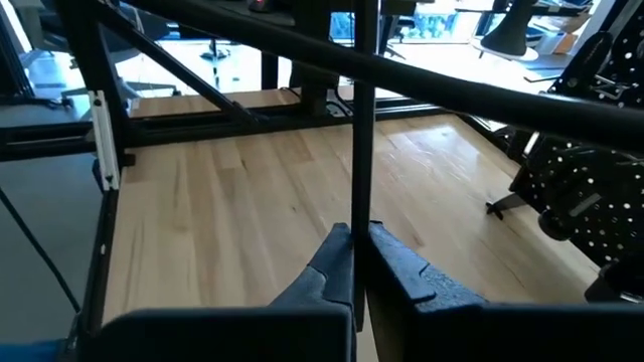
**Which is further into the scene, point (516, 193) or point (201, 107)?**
point (201, 107)

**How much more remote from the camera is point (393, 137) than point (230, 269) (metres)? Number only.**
0.289

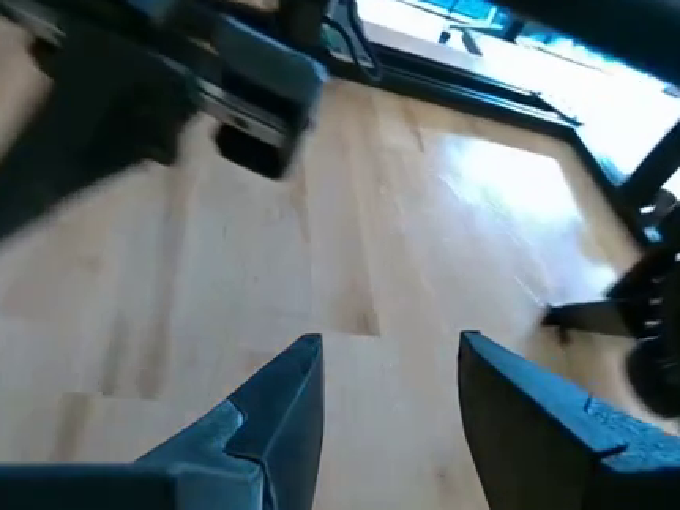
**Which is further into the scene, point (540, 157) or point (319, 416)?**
point (540, 157)

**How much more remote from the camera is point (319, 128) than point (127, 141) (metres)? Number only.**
0.315

